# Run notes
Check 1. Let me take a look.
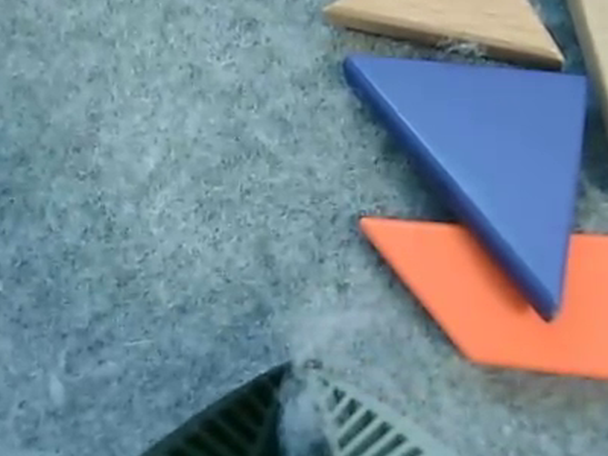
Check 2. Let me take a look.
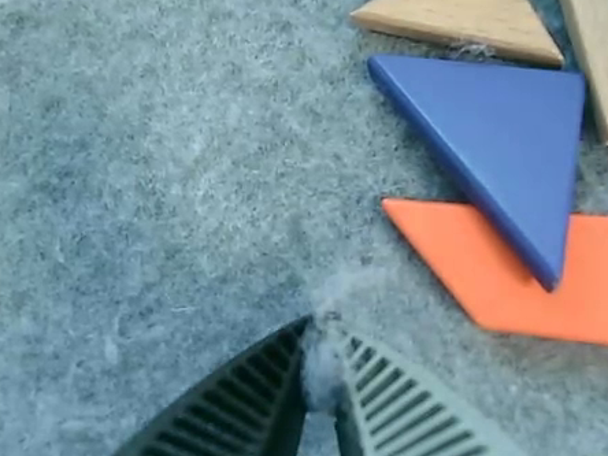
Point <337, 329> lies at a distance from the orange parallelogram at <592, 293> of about 5.0 centimeters.
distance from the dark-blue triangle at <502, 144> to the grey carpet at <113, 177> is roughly 9.8 centimeters
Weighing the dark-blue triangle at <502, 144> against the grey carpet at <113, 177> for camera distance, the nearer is the dark-blue triangle.
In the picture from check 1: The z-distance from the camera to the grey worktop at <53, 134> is 16.2 centimeters.
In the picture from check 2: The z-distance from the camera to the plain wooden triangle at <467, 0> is 13.2 centimeters.
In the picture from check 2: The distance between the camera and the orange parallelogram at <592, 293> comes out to 11.6 centimeters.
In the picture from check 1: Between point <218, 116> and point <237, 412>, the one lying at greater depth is point <218, 116>.
